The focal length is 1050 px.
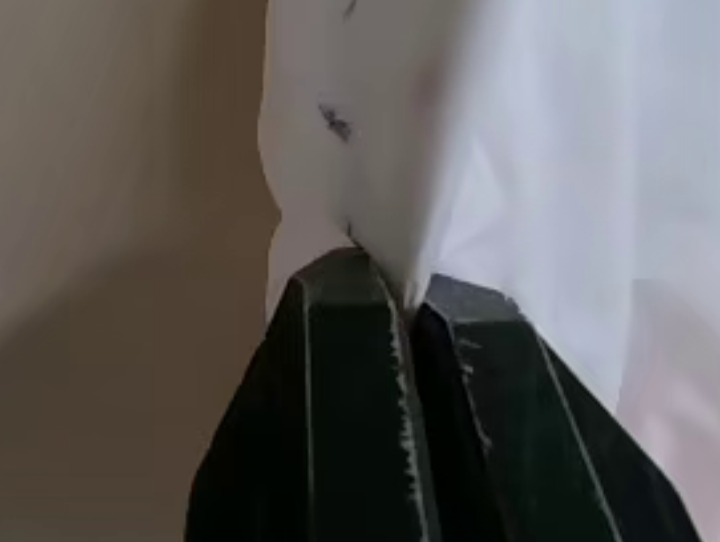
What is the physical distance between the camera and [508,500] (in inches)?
2.54

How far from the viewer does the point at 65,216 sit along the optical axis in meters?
0.105

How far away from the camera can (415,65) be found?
0.089m

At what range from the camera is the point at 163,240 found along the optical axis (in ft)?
0.366

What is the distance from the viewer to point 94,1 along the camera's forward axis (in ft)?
0.343

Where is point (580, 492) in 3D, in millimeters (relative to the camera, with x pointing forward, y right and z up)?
(66, 14, -14)

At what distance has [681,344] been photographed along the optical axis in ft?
0.493

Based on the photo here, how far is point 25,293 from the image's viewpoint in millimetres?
103

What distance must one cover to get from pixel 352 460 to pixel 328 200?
0.117 ft

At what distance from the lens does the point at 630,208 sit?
13.6 centimetres

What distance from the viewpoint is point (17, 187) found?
0.101 m

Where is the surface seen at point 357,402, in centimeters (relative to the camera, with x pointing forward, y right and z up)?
(6.9, 0.0, -0.9)

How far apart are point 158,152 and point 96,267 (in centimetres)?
1.4

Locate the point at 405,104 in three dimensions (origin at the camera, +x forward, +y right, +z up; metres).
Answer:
(0.090, 0.004, 0.014)

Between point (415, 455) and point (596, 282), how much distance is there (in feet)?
0.219
